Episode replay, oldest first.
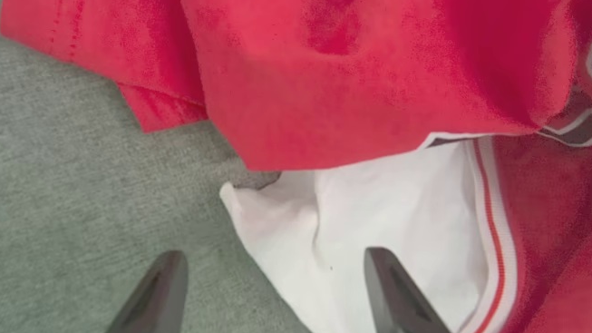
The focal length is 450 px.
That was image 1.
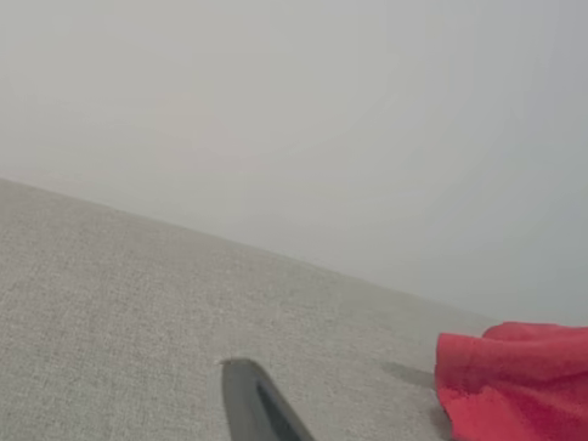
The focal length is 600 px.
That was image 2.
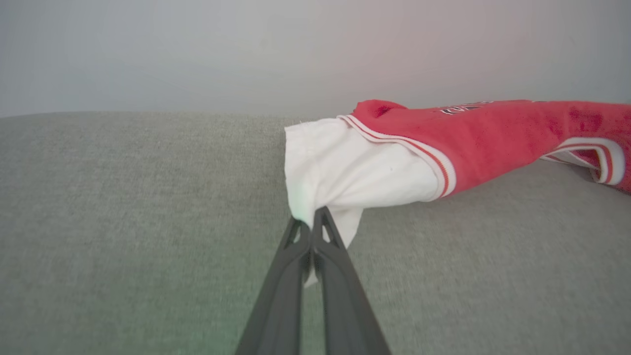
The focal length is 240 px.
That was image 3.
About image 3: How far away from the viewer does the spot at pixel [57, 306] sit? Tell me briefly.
12.0 cm, roughly.
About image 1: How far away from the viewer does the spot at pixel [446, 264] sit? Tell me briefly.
17.0 cm, roughly.
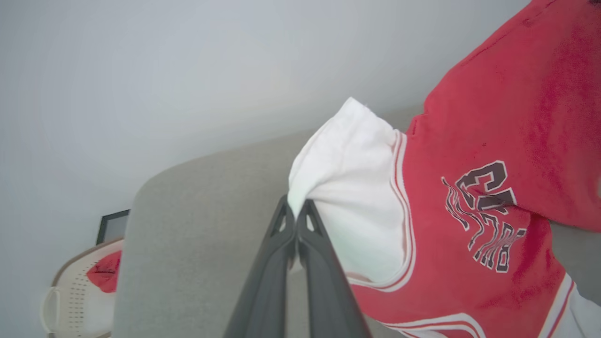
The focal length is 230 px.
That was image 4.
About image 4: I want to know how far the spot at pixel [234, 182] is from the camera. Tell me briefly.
40.1 cm from the camera.
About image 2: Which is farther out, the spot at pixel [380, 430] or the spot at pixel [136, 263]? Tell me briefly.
That would be the spot at pixel [136, 263].
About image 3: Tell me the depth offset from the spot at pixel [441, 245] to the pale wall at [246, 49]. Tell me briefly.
10.5 cm farther.
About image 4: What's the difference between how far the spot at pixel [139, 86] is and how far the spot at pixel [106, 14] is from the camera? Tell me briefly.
Depth difference is 10.9 cm.
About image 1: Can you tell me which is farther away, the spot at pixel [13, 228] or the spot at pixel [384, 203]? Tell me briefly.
It's the spot at pixel [384, 203].
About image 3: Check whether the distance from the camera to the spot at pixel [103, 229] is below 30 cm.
Yes
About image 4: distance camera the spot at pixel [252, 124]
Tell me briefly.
Its depth is about 60.3 cm.
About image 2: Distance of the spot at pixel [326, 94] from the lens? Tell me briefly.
Depth: 63.1 cm.
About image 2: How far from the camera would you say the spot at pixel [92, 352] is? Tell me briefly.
28.3 cm or so.
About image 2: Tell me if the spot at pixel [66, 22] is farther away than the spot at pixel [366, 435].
Yes
